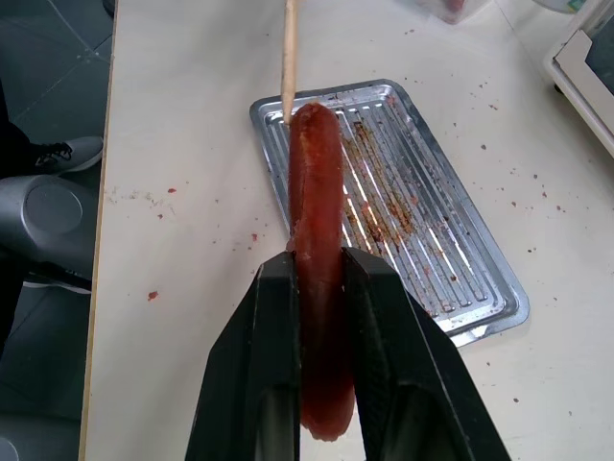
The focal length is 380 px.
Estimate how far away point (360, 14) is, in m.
0.38
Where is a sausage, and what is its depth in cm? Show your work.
Position in the image: (317, 154)
Opposite edges: (310, 104), (327, 440)
Span in the image = √((327 - 310)² + (440 - 104)²) = 336 px
Real span ≈ 9.0 cm
Distance = focal length × real span / span in the image = 380 × 9.0 / 336 = 10.2 cm
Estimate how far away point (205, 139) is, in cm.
29.5
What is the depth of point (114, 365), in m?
0.22
